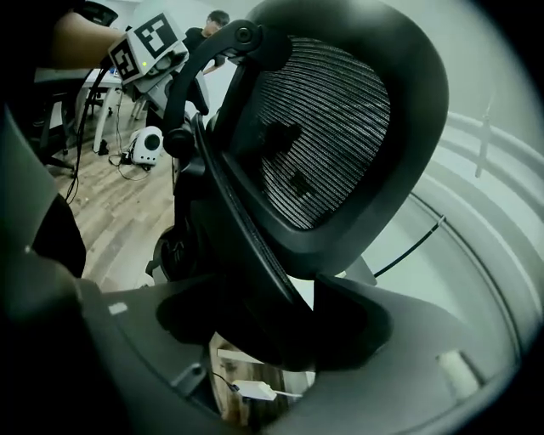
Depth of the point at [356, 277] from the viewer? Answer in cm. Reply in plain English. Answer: From the look of it, the point at [356, 277] is 71.9 centimeters from the camera.
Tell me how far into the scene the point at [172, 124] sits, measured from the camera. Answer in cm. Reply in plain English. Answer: The point at [172, 124] lies at roughly 12.9 centimeters from the camera.
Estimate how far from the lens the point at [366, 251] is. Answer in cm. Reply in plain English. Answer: The point at [366, 251] sits 97.9 centimeters from the camera.
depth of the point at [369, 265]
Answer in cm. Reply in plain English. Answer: The distance between the camera and the point at [369, 265] comes out to 90.9 centimeters.
